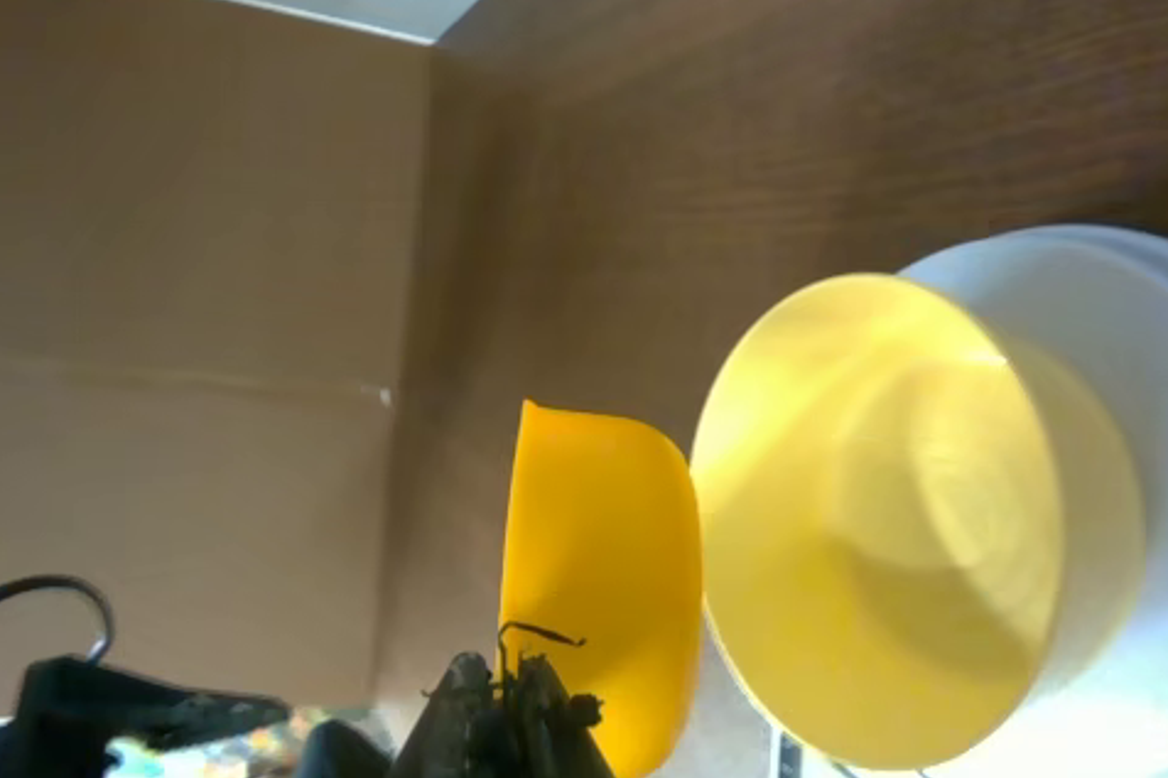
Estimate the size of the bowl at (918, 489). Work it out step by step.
Actual size ≈ 11.5 cm
Opposite edges: (699, 425), (1100, 642)
Size in pixels = √((1100 - 699)² + (642 - 425)²) = 456 px
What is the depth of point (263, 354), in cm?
91.0
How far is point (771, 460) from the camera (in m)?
0.25
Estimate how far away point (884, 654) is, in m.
0.22
